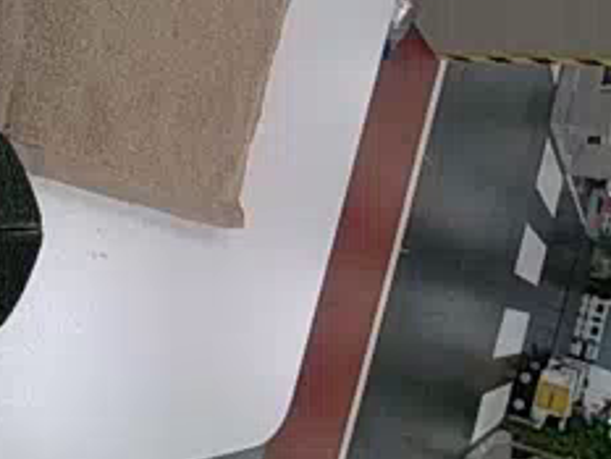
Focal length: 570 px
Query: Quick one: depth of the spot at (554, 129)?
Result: Approximately 663.7 centimeters.
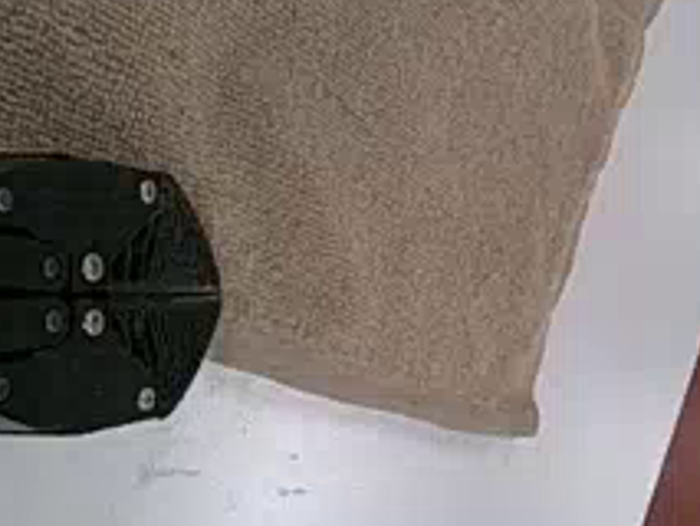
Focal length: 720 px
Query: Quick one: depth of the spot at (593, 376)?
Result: Approximately 35.0 centimeters.
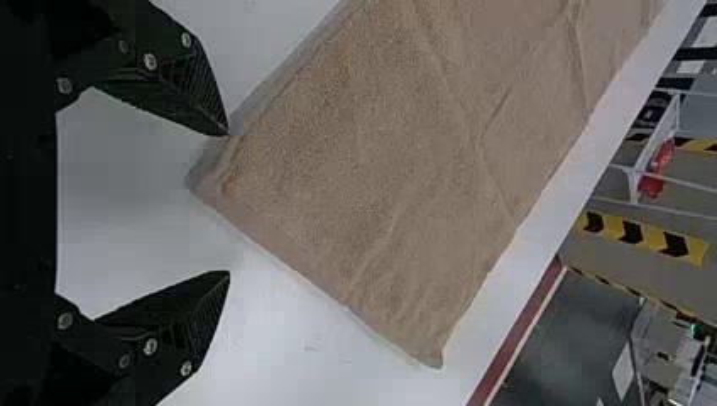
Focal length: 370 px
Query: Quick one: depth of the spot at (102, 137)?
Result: Approximately 17.8 centimeters.
